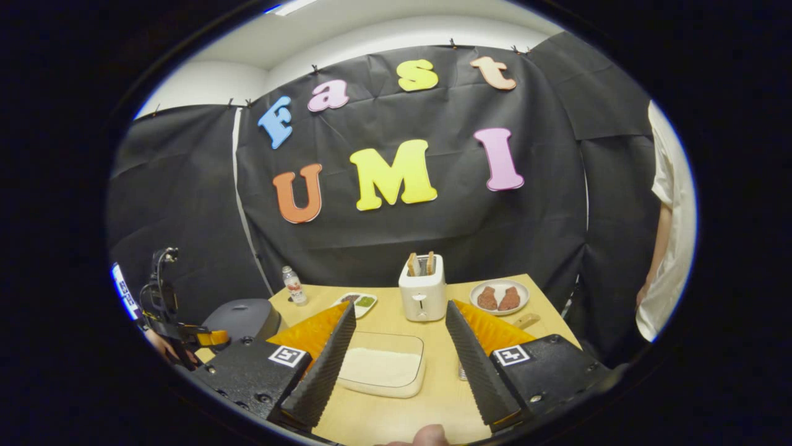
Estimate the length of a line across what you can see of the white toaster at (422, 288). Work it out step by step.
True span: about 12.2 cm
Edges: (400, 290), (445, 286)
Apparent span = sqrt((445 - 400)^2 + (290 - 286)^2) = 45 px
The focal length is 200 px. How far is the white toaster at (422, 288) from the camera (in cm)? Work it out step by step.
Distance from the camera = focal length * true span / apparent span = 200 * 12.2 / 45 = 54.2 cm
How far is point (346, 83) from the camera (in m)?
0.748
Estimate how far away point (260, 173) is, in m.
0.829
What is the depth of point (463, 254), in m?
0.829
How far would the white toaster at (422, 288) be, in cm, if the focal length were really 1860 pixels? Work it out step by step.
Distance from the camera = focal length * true span / apparent span = 1860 * 12.2 / 45 = 504.3 cm
